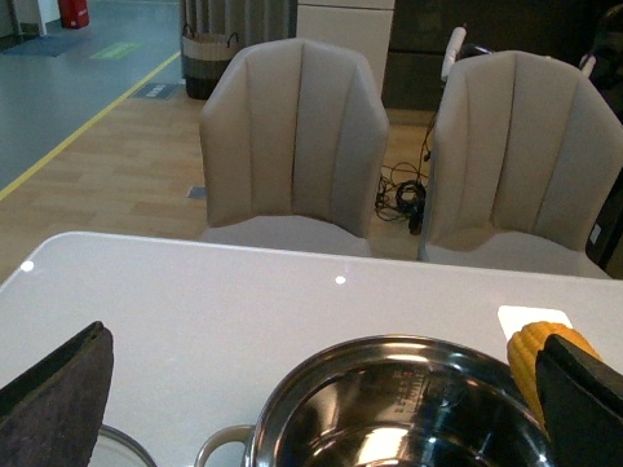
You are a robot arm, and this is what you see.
**Judging by depth only, is the point at (332, 380) nearer to the viewer than the point at (210, 387)?
a) Yes
b) No**
a

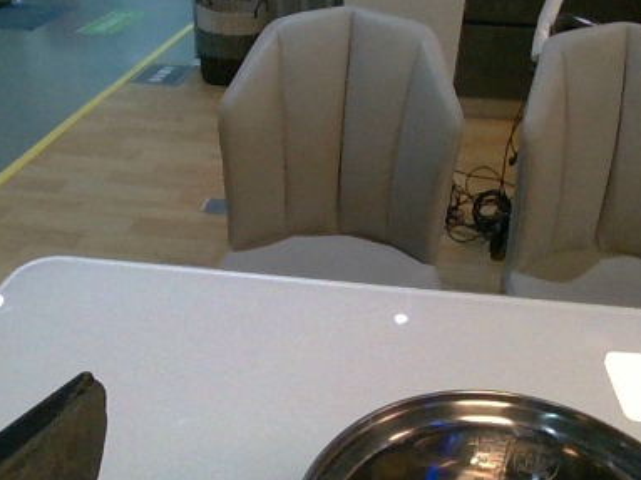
**Judging by depth only, is the point at (266, 253) nearer to the viewer than the point at (14, 290)?
a) Yes
b) No**
b

